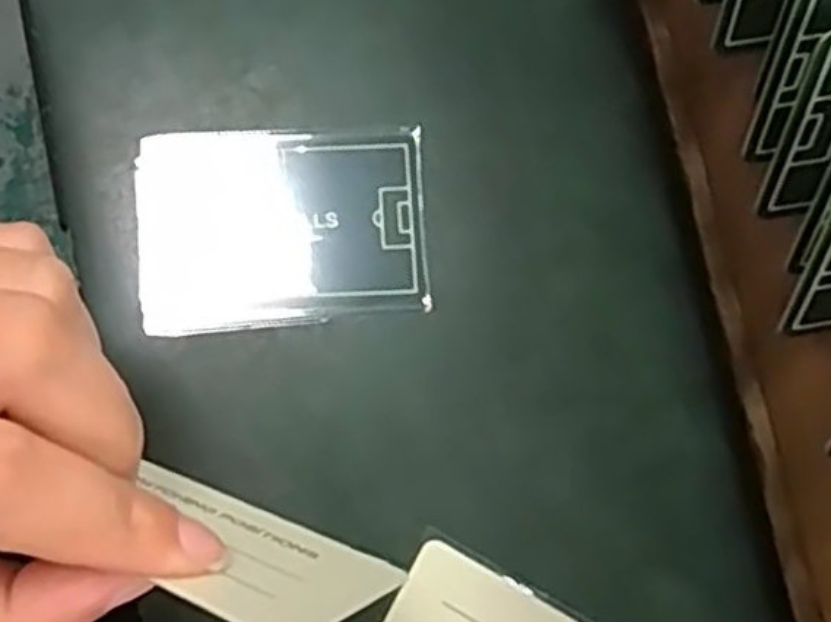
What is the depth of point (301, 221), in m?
0.287
